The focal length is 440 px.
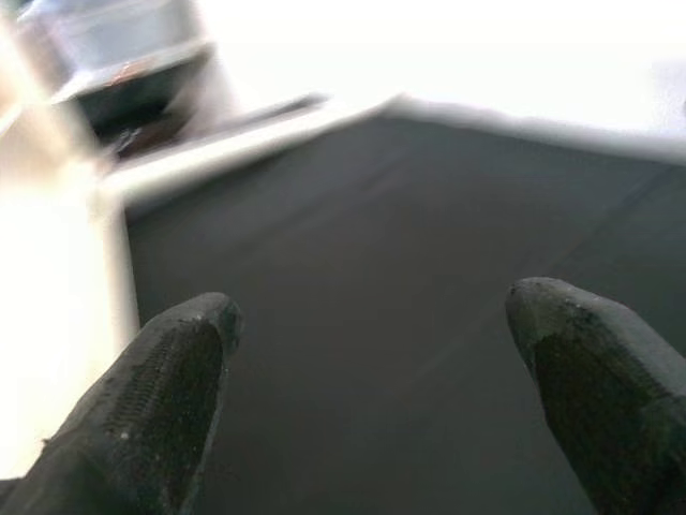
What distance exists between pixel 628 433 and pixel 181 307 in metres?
0.078

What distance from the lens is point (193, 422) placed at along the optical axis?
7.5 cm

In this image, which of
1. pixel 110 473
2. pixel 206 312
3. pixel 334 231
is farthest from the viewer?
pixel 334 231

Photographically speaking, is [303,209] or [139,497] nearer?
[139,497]

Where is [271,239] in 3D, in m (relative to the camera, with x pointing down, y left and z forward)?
(-0.017, 0.079, 0.459)

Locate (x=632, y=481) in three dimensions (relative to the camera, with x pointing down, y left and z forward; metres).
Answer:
(0.032, -0.041, 0.062)

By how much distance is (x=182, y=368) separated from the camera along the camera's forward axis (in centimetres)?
7.1

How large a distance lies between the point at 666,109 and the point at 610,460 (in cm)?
51.2

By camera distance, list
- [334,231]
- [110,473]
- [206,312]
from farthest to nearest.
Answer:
1. [334,231]
2. [206,312]
3. [110,473]

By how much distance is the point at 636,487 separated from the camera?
0.062 meters

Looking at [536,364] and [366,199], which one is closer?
[536,364]

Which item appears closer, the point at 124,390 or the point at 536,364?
the point at 124,390

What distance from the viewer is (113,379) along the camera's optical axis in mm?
66

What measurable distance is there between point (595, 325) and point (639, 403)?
1.5 centimetres

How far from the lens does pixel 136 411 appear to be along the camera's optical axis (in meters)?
0.062

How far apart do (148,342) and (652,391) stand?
0.077 m

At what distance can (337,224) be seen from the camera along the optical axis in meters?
0.465

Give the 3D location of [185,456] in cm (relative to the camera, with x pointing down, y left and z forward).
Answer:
(3.3, 2.6, 7.1)

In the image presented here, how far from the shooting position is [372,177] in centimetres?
54.9

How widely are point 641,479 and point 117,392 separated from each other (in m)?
0.076

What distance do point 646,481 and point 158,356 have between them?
74 mm

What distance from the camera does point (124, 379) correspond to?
0.214ft

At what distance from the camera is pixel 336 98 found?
90.4 cm
